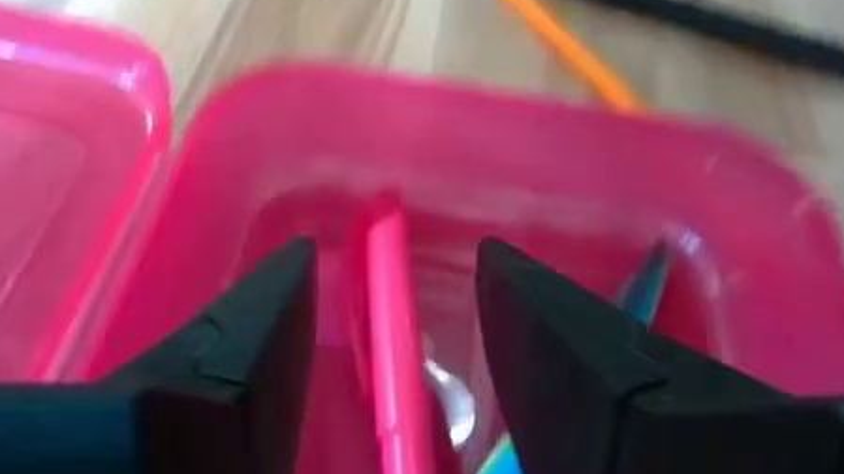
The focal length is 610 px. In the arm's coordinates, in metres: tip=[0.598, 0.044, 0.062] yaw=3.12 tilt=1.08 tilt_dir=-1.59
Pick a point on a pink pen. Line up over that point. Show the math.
Pink pen: at (391, 330)
Going straight down, the gripper lands at: (397, 339)
Gap right in the picture ≈ -0.001 m
Gap up in the picture ≈ 0.002 m
Picture right, in the arm's axes = (cos(yaw), sin(yaw)) = (cos(3.12), sin(3.12)) = (-1.000, 0.022)
Picture up, in the arm's axes = (-sin(yaw), cos(yaw)) = (-0.022, -1.000)
Move = gap right × picture right + gap up × picture up = -0.001 × (-1.000, 0.022) + 0.002 × (-0.022, -1.000) = (0.001, -0.002) m
Goal = tip + move = (0.598, 0.044) + (0.001, -0.002) = (0.599, 0.042) m
Distance to move = √(0.001² + (-0.002)²) = 0.002 m
Lined up already (within 0.02 m)? 0.002 < 0.02, so yes
